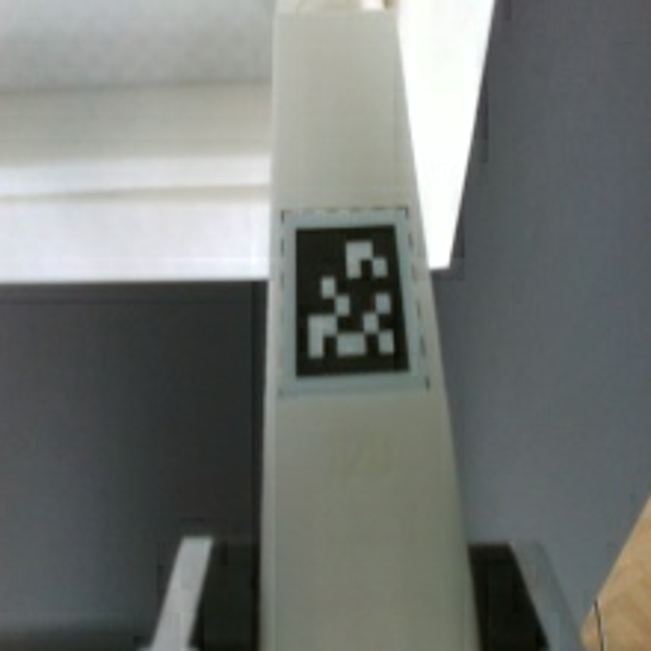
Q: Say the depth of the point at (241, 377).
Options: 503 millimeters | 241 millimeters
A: 241 millimeters
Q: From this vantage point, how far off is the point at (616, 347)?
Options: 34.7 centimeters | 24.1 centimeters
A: 24.1 centimeters
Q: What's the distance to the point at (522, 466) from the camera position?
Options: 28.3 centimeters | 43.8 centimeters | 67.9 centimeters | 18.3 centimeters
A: 28.3 centimeters
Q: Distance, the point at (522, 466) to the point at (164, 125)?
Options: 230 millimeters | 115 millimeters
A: 230 millimeters
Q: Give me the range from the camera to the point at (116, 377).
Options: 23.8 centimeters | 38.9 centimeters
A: 23.8 centimeters
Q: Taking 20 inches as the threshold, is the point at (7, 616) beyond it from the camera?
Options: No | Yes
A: No
